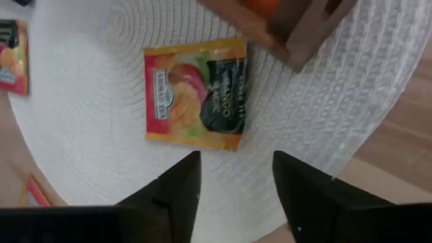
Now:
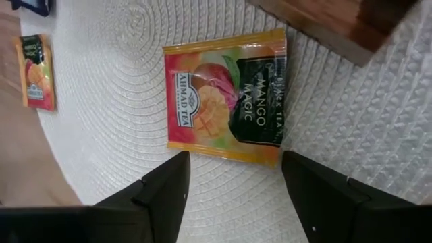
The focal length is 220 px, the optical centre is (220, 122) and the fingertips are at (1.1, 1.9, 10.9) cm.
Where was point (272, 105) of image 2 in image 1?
[235, 99]
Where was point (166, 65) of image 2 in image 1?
[145, 64]
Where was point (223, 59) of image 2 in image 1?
[195, 60]
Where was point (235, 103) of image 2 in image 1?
[205, 98]
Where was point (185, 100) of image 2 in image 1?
[162, 96]
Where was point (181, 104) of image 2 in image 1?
[158, 99]
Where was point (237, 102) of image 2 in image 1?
[206, 96]
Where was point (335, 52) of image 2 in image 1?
[279, 60]
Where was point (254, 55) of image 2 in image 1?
[220, 57]
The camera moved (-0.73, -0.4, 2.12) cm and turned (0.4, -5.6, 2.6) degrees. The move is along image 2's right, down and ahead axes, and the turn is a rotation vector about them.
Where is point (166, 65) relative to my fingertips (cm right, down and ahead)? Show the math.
Same point in image 1: (145, 64)
Lens distortion: small
Corrected for the turn = (145, 64) rotated by (-0.4, 5.6, -2.6) degrees = (166, 70)
Disparity in y = 70 − 65 = 5 px, too small to triangulate
Estimated depth ≈ 13.3 cm
Right of the camera = (x − centre x) × depth ÷ focal length = (166 − 220) × 13.3 ÷ 220 = -3.3 cm
Down from the camera = (y − centre y) × depth ÷ focal length = (65 − 122) × 13.3 ÷ 220 = -3.4 cm
From the fingertips = (right, down, depth) − fingertips = (-3.3, -3.4, 13.3) − (1.1, 1.9, 10.9) = (-4.4, -5.3, 2.4) cm
Between the fingers? no
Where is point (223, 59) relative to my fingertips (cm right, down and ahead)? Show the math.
Same point in image 1: (195, 60)
Lens distortion: small
Corrected for the turn = (195, 60) rotated by (-0.4, 5.6, -2.6) degrees = (214, 63)
Disparity in x = 214 − 223 = -9 px, too small to triangulate
Estimated depth ≈ 11.1 cm
Right of the camera = (x − centre x) × depth ÷ focal length = (223 − 220) × 11.1 ÷ 220 = 0.2 cm
Down from the camera = (y − centre y) × depth ÷ focal length = (59 − 122) × 11.1 ÷ 220 = -3.2 cm
From the fingertips = (right, down, depth) − fingertips = (0.2, -3.2, 11.1) − (1.1, 1.9, 10.9) = (-0.9, -5.1, 0.2) cm
Between the fingers? no
